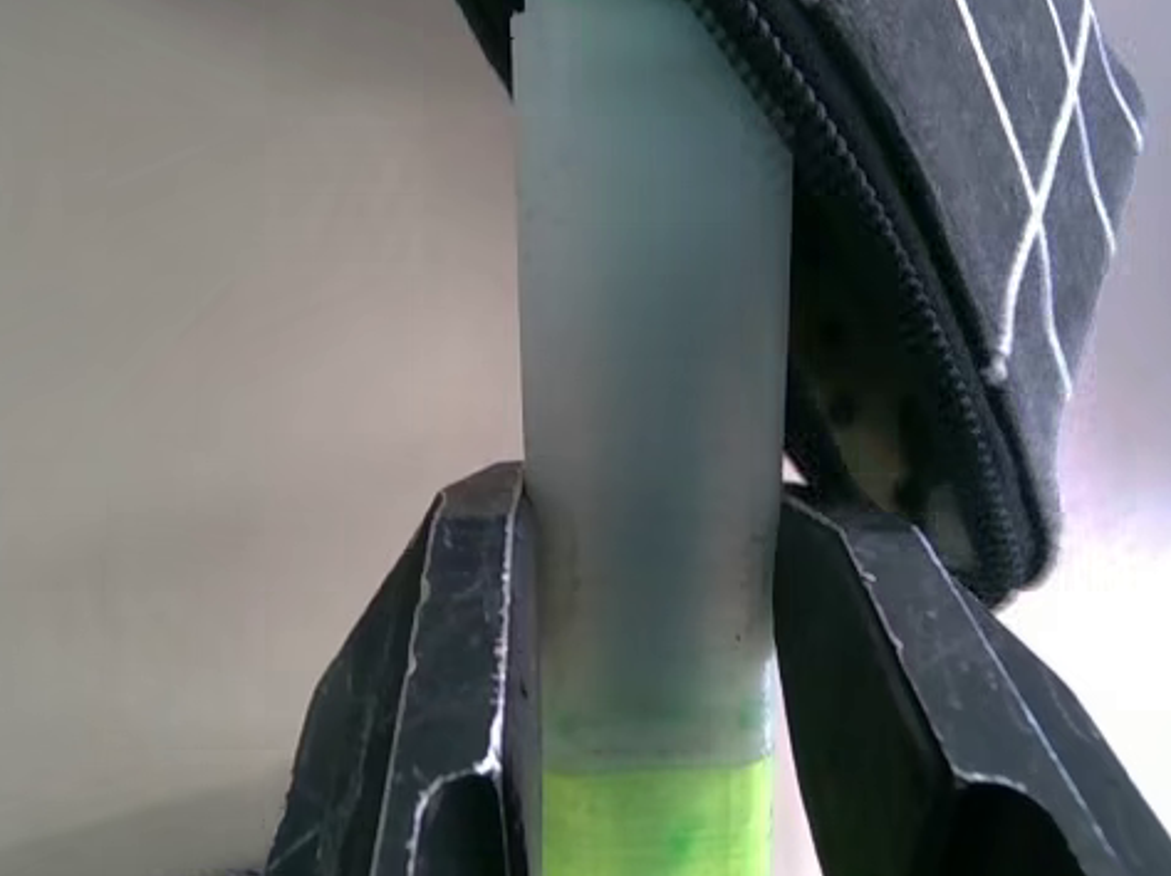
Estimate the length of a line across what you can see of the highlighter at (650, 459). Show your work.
Real size ≈ 2.3 cm
Edges: (526, 463), (781, 456)
Size in pixels = √((781 - 526)² + (463 - 456)²) = 255 px
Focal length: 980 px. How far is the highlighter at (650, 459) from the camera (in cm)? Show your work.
Depth = focal length × real size / size in pixels = 980 × 2.3 / 255 = 8.8 cm
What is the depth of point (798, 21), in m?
0.077
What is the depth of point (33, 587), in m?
0.123
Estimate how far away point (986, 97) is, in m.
0.101
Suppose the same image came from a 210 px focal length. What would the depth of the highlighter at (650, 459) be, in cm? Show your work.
Depth = focal length × real size / size in pixels = 210 × 2.3 / 255 = 1.9 cm
